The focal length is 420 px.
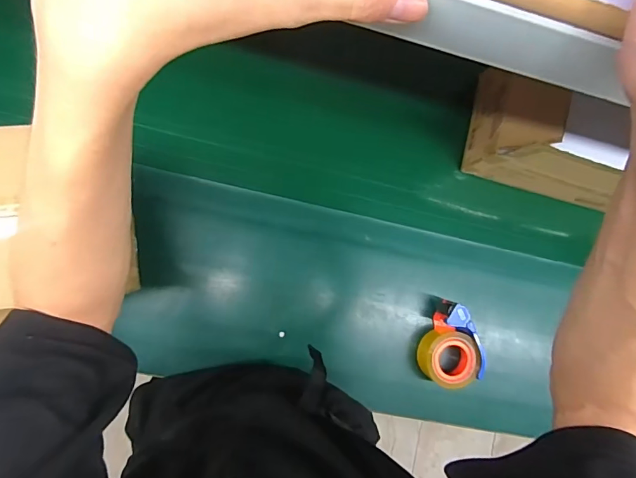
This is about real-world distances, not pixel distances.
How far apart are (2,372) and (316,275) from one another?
566mm

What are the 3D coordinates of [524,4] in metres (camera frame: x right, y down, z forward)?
(0.088, -0.100, 0.183)

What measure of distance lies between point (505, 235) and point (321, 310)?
402 mm

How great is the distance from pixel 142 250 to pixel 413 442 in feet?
3.875

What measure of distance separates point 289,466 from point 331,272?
44.5 cm

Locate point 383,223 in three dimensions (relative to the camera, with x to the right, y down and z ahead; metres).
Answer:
(0.120, -0.028, 0.772)

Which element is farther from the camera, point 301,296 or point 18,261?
point 301,296

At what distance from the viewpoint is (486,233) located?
2.896ft

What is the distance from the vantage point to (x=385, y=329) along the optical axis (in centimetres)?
77.2

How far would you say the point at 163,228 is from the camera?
73.2 centimetres

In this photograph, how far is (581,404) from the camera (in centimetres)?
30.5

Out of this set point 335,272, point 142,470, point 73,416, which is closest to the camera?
point 73,416

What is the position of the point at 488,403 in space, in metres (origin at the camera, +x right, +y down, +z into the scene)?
(0.320, 0.309, 0.782)

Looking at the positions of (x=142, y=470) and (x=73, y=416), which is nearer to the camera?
(x=73, y=416)

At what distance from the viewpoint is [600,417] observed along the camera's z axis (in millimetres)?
297

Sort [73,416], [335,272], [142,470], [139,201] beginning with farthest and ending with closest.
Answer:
1. [335,272]
2. [139,201]
3. [142,470]
4. [73,416]

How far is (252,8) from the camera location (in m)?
0.158

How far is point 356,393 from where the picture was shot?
0.760 m

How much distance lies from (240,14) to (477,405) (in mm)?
810

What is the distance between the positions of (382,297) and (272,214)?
254mm

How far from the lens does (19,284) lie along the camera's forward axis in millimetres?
268

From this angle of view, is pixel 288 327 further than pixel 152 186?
Yes

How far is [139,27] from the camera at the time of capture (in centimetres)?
14.6
